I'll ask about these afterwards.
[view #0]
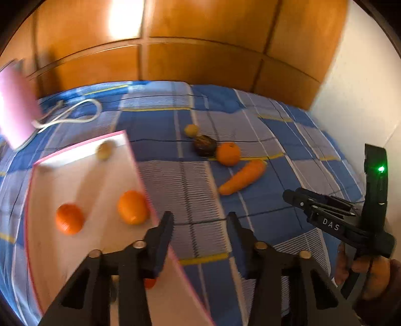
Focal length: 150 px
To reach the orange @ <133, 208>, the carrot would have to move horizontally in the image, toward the left.
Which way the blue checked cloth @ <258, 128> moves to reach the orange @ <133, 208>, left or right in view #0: left.
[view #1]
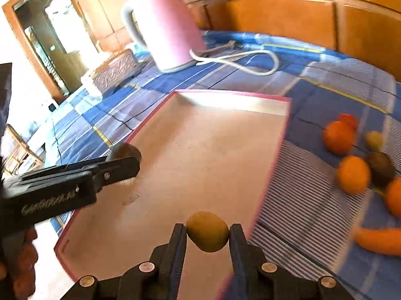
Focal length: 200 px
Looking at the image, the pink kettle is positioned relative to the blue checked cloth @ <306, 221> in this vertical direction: up.
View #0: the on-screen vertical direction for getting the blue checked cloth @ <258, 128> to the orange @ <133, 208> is down
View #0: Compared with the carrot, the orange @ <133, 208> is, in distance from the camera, closer.
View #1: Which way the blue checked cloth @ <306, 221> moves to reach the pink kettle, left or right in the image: left.
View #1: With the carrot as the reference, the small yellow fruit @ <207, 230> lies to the left in the picture.
